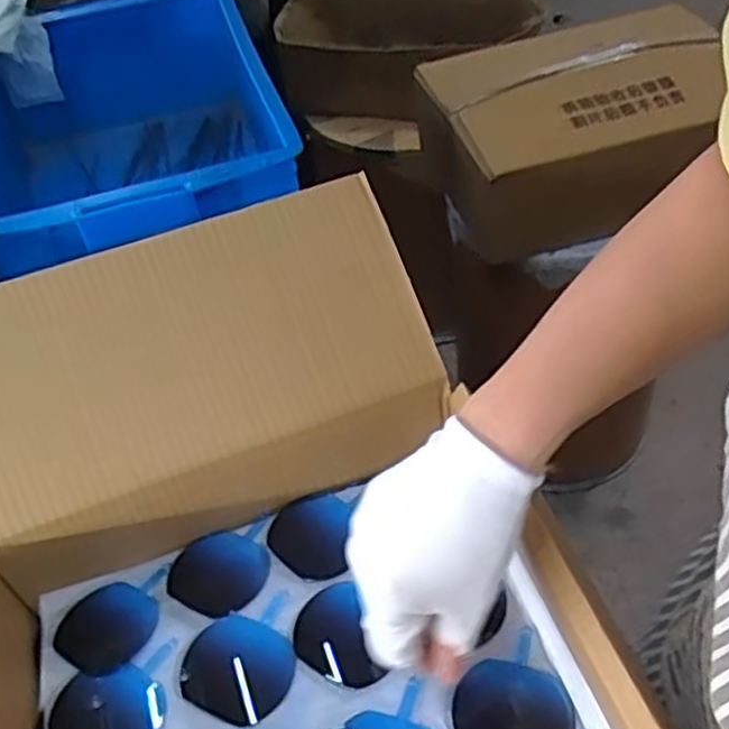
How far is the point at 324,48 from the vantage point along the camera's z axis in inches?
57.35

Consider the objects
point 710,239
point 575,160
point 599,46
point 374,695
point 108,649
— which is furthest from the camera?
point 599,46

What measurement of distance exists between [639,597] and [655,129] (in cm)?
76.8

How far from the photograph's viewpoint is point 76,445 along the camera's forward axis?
0.47 meters

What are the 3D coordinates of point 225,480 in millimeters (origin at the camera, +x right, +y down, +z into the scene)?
(-85, 71, 491)

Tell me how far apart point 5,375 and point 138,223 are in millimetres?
247

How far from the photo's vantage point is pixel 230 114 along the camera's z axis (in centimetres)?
105.8

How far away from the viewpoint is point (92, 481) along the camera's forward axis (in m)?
0.46

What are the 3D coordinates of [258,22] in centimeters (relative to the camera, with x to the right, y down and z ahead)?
(-24.0, -77.3, 184.6)

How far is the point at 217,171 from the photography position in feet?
2.27

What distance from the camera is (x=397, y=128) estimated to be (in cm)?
148.2

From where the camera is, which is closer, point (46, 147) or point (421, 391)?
point (421, 391)

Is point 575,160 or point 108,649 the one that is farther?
point 575,160

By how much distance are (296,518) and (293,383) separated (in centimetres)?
9.1

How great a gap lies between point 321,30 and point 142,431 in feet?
4.30

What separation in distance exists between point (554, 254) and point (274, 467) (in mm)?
701

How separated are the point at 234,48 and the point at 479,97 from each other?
324 millimetres

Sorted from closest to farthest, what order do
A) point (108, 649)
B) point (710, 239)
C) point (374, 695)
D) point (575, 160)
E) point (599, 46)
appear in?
point (710, 239)
point (374, 695)
point (108, 649)
point (575, 160)
point (599, 46)

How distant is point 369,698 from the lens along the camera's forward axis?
0.43 meters

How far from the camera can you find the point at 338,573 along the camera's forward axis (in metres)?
0.48

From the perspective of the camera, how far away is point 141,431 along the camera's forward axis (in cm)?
48.1

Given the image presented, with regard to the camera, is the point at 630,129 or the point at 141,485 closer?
the point at 141,485

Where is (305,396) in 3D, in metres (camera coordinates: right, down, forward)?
(-0.036, 0.020, 0.497)
